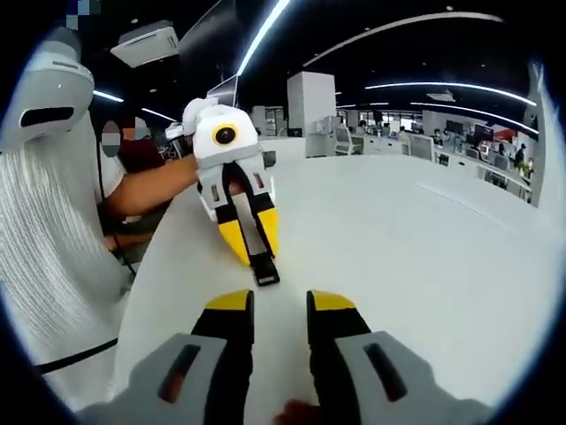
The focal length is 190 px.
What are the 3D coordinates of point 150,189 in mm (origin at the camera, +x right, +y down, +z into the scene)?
(-251, -45, 293)

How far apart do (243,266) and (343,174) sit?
39.6cm

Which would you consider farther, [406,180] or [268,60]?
[268,60]

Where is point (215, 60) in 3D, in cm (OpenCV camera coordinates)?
(-143.6, -326.7, 284.9)

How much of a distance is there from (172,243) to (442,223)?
41.1cm

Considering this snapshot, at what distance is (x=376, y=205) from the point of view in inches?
11.51

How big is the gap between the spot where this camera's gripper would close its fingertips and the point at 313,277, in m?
0.042

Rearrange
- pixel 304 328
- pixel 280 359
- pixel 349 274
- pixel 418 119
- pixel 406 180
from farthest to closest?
pixel 418 119 → pixel 406 180 → pixel 349 274 → pixel 304 328 → pixel 280 359

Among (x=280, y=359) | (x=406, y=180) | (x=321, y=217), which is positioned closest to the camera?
(x=280, y=359)

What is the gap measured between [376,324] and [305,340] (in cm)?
5.5

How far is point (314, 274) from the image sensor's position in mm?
168

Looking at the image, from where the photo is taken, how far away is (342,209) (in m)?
0.290

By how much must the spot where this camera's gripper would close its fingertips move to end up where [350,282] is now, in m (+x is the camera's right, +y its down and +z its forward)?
(0.051, 0.008, 0.025)

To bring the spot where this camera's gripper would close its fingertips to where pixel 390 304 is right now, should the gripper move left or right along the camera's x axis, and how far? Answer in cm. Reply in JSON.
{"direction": "right", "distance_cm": 7.9}

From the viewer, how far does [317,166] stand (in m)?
0.583

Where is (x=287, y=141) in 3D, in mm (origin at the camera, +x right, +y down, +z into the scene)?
(68, -826, 2070)

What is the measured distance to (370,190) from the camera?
1.186 ft

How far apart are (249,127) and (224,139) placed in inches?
1.23

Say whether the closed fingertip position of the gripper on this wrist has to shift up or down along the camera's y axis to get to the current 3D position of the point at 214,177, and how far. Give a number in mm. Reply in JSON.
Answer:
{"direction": "up", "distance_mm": 97}

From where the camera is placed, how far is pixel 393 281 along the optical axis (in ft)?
0.473

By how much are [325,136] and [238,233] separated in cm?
440.5

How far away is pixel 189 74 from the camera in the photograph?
3138 millimetres

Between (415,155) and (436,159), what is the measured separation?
1.007ft

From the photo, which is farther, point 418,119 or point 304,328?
point 418,119

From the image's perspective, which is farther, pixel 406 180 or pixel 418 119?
pixel 418 119

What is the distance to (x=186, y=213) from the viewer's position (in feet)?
1.053

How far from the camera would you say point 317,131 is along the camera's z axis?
14.099 feet
